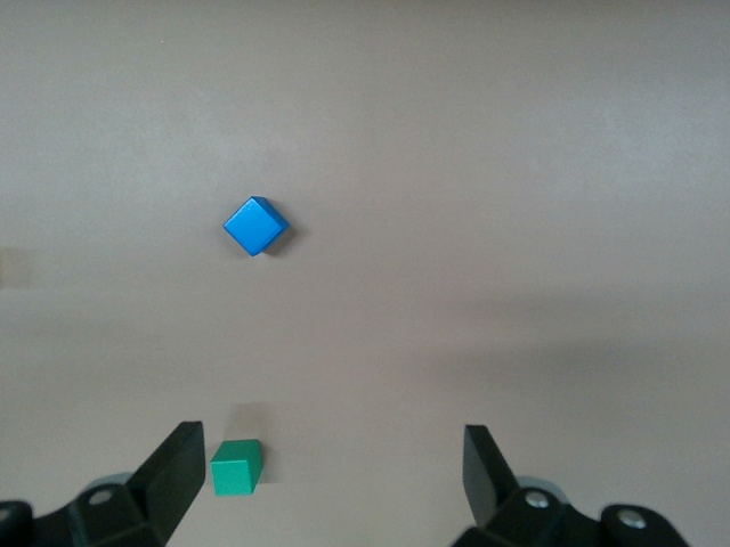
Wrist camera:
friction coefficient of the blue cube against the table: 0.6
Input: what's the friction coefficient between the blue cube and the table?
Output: it's 0.6
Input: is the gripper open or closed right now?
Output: the gripper is open, with its fingers spread wide apart.
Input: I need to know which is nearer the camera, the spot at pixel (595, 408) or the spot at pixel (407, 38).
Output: The spot at pixel (407, 38)
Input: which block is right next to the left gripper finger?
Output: the green one
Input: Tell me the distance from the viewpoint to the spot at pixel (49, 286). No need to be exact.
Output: About 562mm
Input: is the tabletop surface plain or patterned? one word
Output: plain
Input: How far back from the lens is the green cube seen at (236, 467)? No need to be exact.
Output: About 557mm
